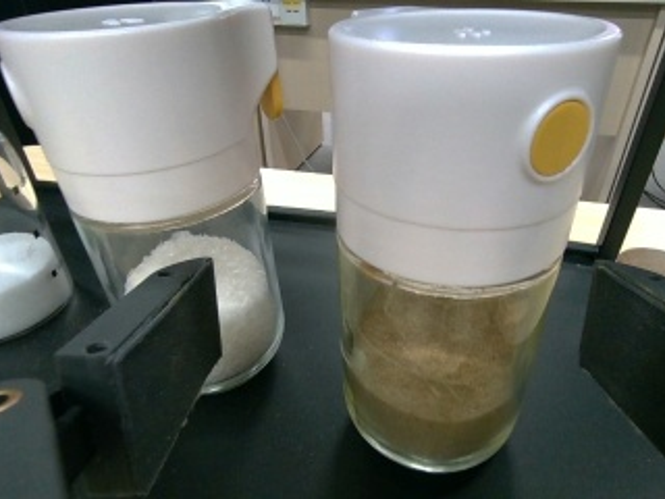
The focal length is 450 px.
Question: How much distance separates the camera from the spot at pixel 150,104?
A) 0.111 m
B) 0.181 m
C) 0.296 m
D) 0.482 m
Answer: A

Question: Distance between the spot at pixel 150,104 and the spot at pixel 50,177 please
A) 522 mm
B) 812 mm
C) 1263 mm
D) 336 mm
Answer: D

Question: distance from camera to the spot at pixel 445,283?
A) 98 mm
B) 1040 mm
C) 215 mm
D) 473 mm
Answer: A

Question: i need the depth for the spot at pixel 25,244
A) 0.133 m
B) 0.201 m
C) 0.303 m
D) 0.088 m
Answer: B

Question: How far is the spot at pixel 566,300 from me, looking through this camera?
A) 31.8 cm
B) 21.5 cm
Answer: B

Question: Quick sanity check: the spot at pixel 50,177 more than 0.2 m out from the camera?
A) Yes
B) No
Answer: A

